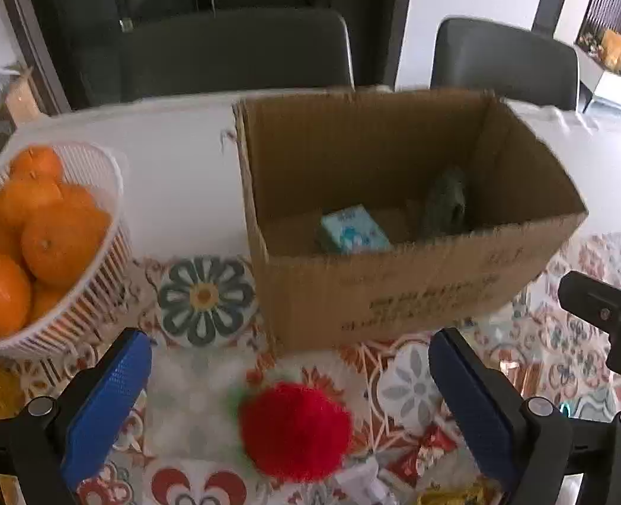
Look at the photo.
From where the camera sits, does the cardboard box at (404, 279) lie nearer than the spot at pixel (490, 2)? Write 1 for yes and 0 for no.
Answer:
1
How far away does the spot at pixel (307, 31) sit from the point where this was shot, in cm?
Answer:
The camera is 47.4 centimeters from the spot at pixel (307, 31).
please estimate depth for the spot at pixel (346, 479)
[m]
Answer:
Around 0.241 meters.
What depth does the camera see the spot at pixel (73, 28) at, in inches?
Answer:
Its depth is about 42.2 inches.
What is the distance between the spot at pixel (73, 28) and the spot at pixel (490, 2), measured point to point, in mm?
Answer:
Around 1725 millimeters.
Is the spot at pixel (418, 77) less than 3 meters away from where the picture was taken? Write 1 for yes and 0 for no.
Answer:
1
